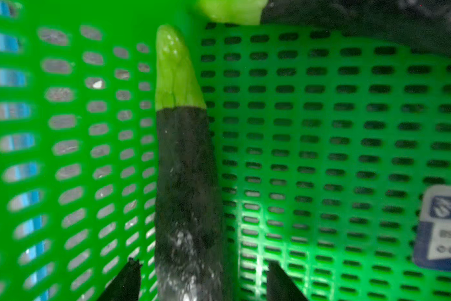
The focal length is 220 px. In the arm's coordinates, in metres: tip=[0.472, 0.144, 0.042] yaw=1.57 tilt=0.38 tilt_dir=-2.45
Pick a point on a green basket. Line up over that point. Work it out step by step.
Green basket: pixel (347, 121)
Where the gripper would land: (206, 272)
Offset right in the image ~ 0.056 m
Offset up in the image ~ 0.060 m
Image right, in the arm's axes = (cos(yaw), sin(yaw)) = (cos(1.57), sin(1.57)) = (0.001, 1.000)
Image up, in the arm's axes = (-sin(yaw), cos(yaw)) = (-1.000, 0.001)
Move = offset right * image right + offset up * image up = 0.056 * (0.001, 1.000) + 0.060 * (-1.000, 0.001) = (-0.060, 0.056) m
Goal = tip + move = (0.472, 0.144) + (-0.060, 0.056) = (0.412, 0.200) m
Length of the move = sqrt((-0.060)**2 + 0.056**2) = 0.082 m
Lined up already (within 0.02 m)? 0.082 >= 0.02, so no
